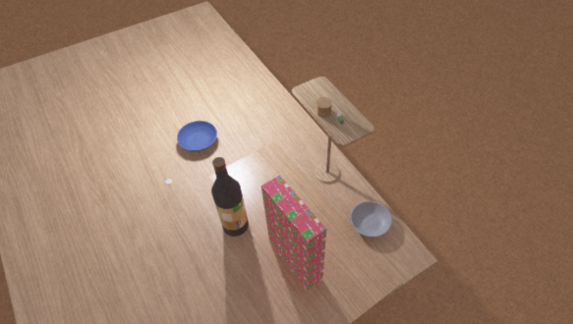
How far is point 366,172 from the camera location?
7.336ft

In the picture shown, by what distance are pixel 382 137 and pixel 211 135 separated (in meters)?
1.216

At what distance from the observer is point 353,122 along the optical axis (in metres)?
1.093

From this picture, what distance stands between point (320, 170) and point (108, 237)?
0.656 meters

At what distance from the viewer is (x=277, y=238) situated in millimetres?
1112

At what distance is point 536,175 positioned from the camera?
7.154 feet

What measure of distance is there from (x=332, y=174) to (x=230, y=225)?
0.368 metres

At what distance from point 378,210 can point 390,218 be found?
0.048 metres

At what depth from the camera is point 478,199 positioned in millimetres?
2103

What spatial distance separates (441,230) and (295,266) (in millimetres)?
1161

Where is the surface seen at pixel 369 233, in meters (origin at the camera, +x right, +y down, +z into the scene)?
(0.239, 0.206, 1.210)

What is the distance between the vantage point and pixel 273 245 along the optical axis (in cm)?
119.8

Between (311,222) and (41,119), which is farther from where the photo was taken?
(41,119)

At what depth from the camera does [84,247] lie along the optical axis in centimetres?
123.0

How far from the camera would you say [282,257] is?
1177 millimetres

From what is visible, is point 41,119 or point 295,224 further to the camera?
point 41,119

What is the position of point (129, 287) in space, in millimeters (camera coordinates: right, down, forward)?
(-416, 334, 1152)

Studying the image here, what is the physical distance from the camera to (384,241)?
3.941 ft

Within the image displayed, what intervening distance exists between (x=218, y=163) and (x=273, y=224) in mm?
209

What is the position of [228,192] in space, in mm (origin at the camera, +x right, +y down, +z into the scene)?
(-143, 78, 1073)
